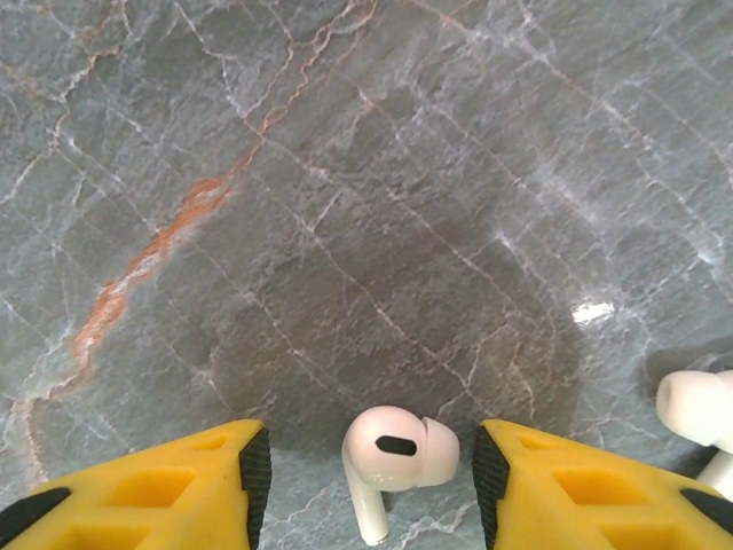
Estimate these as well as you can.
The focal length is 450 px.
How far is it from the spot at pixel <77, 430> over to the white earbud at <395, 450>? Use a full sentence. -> The vector from the spot at pixel <77, 430> to the white earbud at <395, 450> has a length of 7.6 cm.
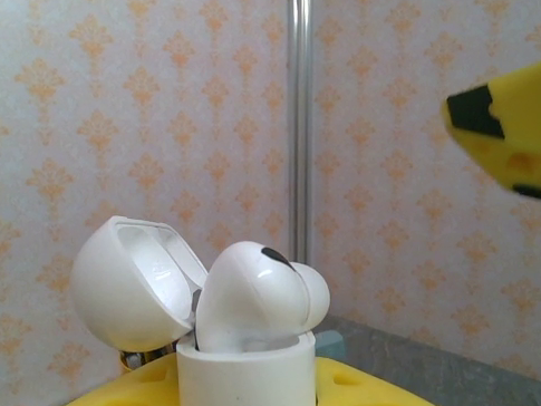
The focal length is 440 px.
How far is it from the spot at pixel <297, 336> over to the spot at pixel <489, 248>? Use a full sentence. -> The vector from the spot at pixel <297, 336> to the spot at pixel <489, 248> has a length of 71.5 cm.
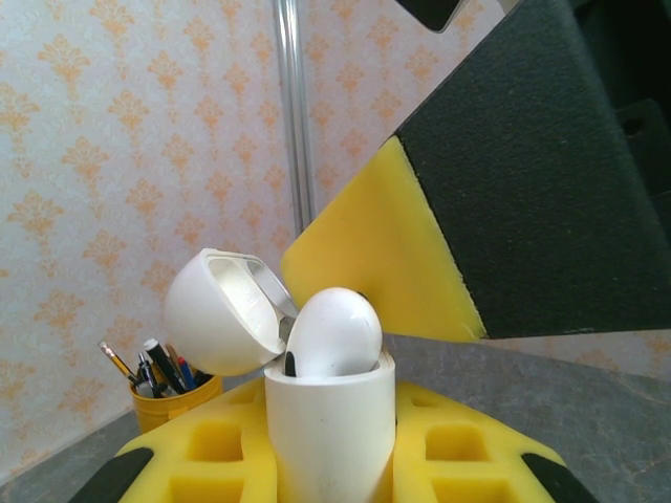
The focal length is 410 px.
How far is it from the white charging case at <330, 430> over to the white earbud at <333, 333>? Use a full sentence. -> The vector from the white charging case at <330, 430> to the white earbud at <333, 333> has a length of 1.4 cm.
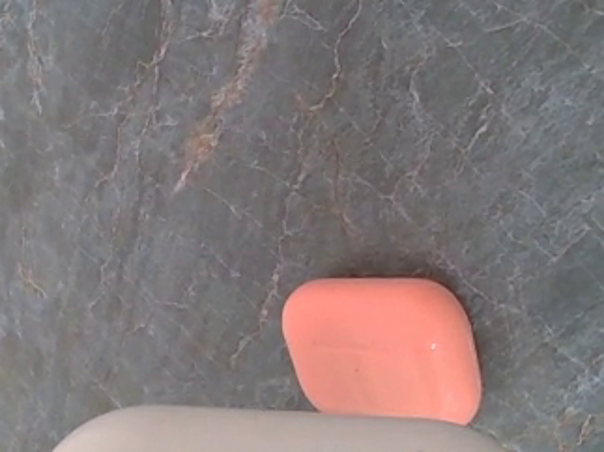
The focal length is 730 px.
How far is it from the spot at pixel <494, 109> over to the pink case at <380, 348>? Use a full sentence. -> The vector from the spot at pixel <494, 109> to the pink case at <380, 348> has a length of 6.9 cm.
